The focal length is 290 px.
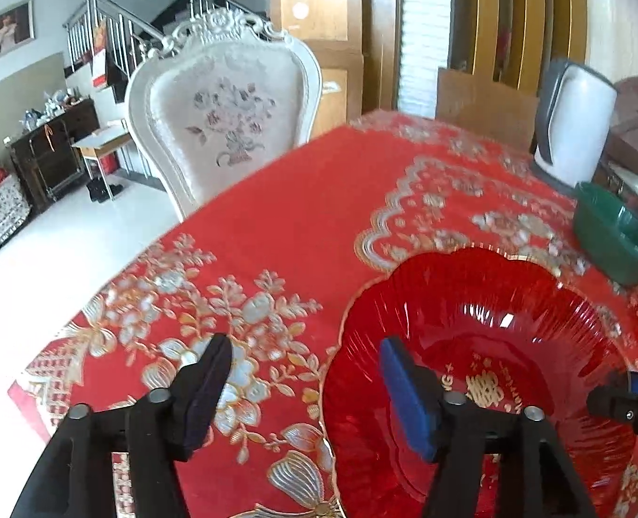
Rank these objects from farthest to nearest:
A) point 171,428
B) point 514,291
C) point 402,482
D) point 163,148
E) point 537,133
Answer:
point 163,148, point 537,133, point 514,291, point 402,482, point 171,428

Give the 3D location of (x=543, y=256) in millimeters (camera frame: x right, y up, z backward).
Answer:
(241, 5, -245)

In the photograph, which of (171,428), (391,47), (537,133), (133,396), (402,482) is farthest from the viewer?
(391,47)

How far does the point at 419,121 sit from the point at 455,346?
0.567 m

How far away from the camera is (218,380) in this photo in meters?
0.093

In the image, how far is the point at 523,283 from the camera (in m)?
0.166

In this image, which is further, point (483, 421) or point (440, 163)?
point (440, 163)

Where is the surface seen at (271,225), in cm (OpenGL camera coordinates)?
(-4.4, 3.2, -26.9)

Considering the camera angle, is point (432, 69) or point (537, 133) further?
point (432, 69)

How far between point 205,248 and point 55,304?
5.190 feet

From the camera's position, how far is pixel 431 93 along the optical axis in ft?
2.932

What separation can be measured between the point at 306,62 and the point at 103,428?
2.584 ft

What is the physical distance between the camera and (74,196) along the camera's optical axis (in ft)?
6.432

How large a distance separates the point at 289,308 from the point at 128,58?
2593mm

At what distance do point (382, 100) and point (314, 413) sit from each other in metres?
1.114

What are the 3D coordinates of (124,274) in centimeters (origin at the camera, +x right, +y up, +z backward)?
(-17.3, -1.3, -21.8)

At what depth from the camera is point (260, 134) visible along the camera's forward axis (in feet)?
2.215

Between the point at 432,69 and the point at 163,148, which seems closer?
the point at 163,148

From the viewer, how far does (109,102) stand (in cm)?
181.5

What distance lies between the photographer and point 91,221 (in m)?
1.645

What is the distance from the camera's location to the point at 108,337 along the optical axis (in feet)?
0.555

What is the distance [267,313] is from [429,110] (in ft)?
3.443

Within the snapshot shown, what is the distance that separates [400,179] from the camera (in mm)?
348
